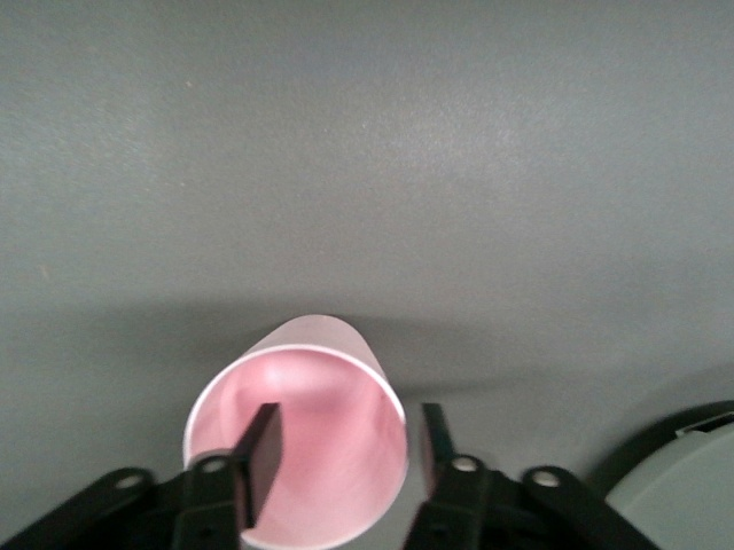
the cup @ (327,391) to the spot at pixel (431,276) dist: 3 in.
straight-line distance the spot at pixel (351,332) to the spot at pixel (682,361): 7 in.
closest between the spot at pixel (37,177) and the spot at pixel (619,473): The spot at pixel (37,177).
